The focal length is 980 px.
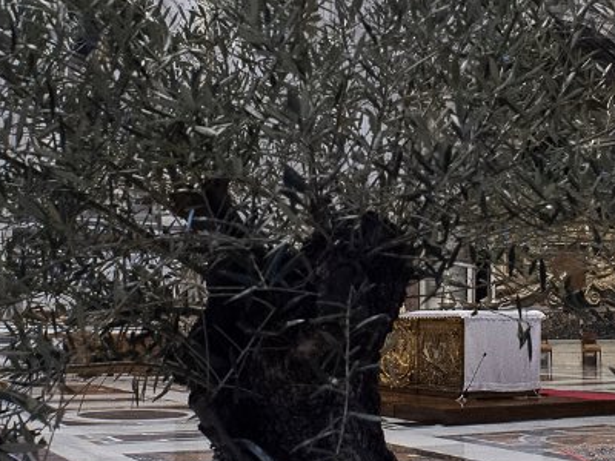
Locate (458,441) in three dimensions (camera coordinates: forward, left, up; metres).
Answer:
(5.49, -0.83, -1.13)

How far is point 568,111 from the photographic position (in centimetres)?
118

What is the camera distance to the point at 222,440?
1.16m

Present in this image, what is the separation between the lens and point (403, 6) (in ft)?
3.53

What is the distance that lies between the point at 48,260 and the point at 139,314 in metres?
0.12

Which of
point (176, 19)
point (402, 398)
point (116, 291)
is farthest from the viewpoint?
point (402, 398)

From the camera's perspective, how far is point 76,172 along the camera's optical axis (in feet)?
3.39

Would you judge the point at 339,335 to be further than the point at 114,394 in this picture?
No

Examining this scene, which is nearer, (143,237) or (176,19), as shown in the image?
(143,237)

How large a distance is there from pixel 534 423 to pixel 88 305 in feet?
18.5

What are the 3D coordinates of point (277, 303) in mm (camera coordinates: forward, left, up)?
(1187, 33, -83)

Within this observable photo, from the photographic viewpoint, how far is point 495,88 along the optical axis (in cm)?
99

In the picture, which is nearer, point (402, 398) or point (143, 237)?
point (143, 237)

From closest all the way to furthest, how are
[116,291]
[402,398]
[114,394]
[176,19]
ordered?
[116,291], [176,19], [402,398], [114,394]

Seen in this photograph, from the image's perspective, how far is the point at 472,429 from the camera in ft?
20.0

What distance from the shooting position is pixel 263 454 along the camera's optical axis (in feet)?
3.63

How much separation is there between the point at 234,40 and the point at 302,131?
25 centimetres

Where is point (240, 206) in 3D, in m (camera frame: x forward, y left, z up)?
(1.14, 0.07, 0.03)

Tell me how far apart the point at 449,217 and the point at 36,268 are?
0.45 meters

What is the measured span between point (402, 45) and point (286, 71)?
0.15 m

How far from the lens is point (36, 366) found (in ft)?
3.53

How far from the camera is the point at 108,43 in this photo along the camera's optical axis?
3.35 feet

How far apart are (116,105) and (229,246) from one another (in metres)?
0.19
